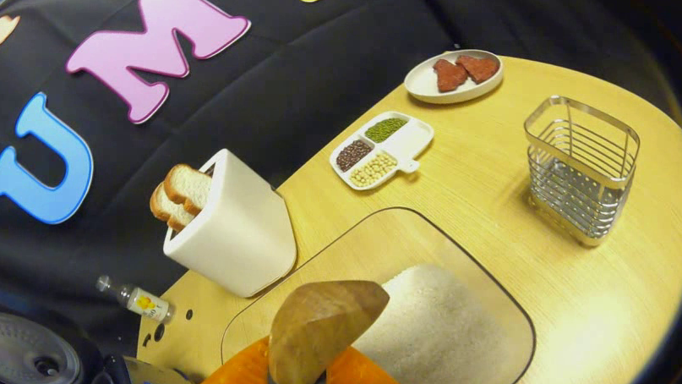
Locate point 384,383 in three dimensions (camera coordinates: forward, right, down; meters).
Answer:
(0.080, 0.021, 0.083)

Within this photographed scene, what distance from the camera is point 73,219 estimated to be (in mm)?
405

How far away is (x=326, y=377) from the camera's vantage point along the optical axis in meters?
0.08

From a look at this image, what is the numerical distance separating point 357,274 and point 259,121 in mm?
438

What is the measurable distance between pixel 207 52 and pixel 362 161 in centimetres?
41.8

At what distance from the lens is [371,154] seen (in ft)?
1.42

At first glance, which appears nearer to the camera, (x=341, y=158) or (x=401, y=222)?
(x=401, y=222)

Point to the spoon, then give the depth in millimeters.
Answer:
(322, 327), 79 millimeters

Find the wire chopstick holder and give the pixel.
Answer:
(580, 166)

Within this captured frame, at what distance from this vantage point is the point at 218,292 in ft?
1.39

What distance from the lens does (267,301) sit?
0.35 metres

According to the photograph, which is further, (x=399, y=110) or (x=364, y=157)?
(x=399, y=110)

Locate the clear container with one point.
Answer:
(343, 251)

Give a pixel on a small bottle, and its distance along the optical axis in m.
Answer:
(140, 300), 0.390 m

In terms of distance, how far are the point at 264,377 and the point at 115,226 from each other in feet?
2.10

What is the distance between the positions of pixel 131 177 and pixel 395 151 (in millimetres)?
543

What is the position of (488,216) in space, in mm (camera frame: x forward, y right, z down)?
(257, 159, 25)

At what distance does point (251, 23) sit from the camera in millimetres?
467

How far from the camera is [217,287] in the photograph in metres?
0.44

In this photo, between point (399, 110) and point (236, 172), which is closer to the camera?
point (236, 172)

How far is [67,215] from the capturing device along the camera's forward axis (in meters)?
0.39

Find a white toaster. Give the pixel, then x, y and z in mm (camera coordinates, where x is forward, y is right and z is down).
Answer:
(229,222), at (285, -125, 37)
